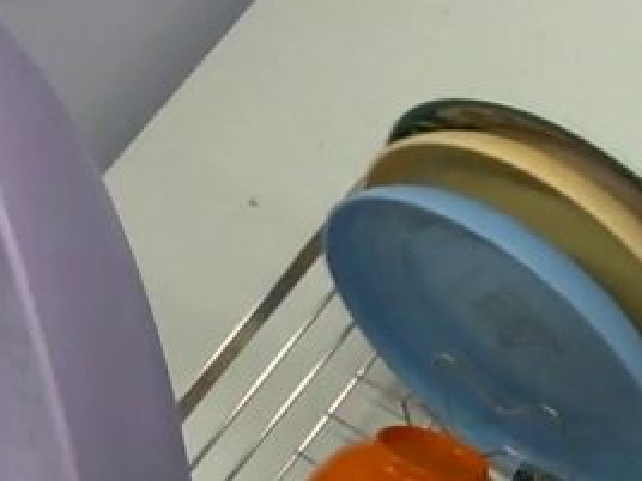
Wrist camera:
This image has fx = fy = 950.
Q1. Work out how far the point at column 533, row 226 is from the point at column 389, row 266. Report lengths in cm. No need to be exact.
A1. 10

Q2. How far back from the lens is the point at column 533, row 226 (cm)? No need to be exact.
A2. 39

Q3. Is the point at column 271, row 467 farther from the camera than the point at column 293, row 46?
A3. Nope.

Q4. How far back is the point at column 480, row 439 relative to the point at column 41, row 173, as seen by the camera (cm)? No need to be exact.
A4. 36

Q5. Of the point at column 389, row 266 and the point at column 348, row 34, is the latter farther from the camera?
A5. Yep.

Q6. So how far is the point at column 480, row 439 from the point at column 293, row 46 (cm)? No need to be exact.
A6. 47

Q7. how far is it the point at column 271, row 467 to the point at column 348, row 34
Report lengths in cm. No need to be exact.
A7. 40

